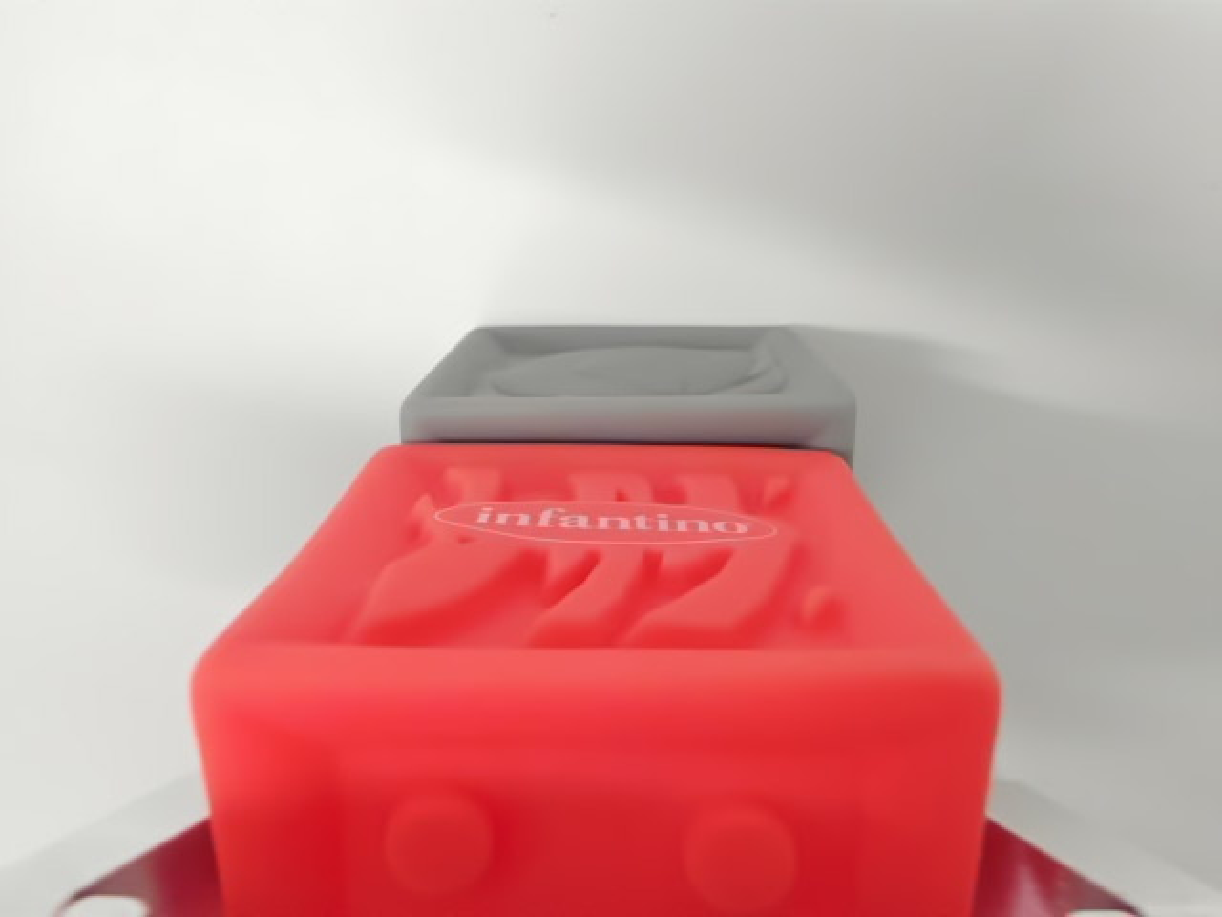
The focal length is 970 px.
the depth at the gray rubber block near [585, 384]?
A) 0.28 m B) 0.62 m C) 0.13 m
C)
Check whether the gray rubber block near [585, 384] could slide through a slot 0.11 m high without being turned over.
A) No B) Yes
B)
